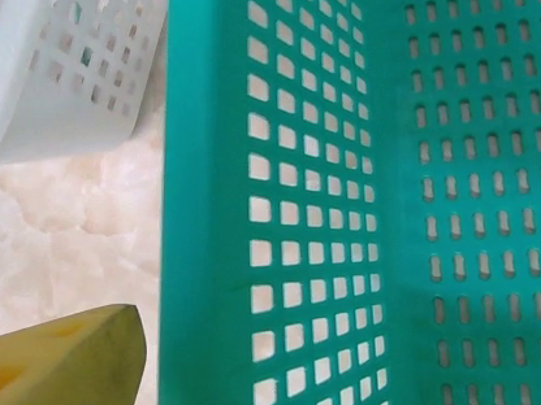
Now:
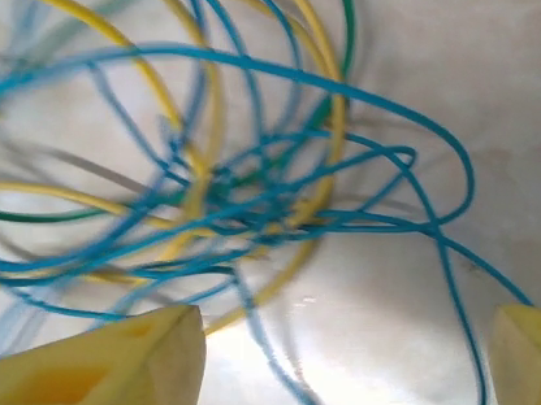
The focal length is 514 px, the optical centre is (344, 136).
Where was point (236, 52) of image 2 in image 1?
out of view
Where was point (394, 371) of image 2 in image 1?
out of view
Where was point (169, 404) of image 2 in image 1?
on the gripper
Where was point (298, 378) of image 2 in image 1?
out of view
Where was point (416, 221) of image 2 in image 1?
out of view
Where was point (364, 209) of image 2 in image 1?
out of view
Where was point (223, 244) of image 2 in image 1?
out of view
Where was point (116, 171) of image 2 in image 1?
out of view
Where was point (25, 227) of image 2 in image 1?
out of view
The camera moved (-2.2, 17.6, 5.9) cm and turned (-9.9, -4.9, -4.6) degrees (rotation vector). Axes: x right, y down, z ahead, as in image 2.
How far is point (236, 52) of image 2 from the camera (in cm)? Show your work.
Same point in image 1: out of view, so can't triangulate
Depth by eye ≈ 16.2 cm
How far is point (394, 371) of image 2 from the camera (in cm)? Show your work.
Same point in image 1: out of view, so can't triangulate
Depth by eye ≈ 13.8 cm
